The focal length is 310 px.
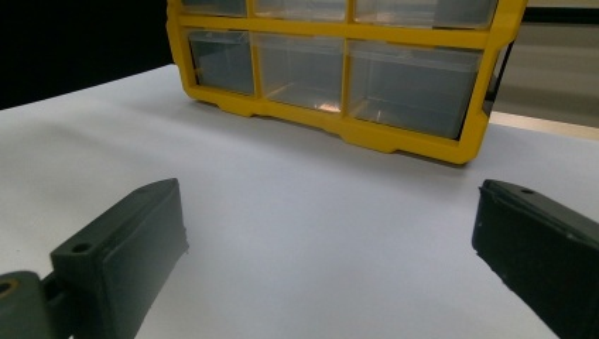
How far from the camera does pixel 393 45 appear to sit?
27.7 centimetres

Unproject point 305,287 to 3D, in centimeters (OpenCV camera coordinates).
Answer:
(0.4, 7.4, 19.2)

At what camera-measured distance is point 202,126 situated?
39.4cm

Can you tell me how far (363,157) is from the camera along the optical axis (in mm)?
320

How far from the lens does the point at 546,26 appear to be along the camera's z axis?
2.818 ft

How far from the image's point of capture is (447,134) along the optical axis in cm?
29.9

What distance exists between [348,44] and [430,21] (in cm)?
7.4

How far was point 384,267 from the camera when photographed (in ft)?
0.666

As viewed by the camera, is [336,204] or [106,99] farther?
[106,99]

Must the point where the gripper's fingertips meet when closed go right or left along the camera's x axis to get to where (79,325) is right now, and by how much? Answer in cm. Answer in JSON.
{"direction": "left", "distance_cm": 5.2}

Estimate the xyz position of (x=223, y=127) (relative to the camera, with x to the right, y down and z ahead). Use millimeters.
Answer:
(-95, -52, 389)

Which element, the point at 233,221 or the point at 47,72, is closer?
the point at 233,221

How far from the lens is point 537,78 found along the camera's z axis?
89.1 centimetres

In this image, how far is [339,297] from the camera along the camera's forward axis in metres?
0.185

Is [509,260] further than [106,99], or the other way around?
[106,99]

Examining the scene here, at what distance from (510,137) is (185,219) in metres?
0.356

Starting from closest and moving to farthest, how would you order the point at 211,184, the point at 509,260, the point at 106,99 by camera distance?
the point at 509,260
the point at 211,184
the point at 106,99

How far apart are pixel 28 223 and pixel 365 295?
0.269 metres

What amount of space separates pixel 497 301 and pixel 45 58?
1210 mm

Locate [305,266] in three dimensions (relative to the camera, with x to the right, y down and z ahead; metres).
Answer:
(0.005, 0.065, 0.206)

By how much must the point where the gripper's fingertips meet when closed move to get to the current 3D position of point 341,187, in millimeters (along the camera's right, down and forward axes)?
(29, 10, 166)

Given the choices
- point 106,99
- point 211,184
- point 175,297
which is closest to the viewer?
point 175,297

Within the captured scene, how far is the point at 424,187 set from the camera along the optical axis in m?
0.276

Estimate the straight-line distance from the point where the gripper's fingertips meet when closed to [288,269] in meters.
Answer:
0.110

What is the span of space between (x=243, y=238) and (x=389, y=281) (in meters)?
0.106

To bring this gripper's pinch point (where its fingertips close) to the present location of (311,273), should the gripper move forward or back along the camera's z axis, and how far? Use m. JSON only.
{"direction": "forward", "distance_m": 0.088}

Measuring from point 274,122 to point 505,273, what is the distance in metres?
0.340
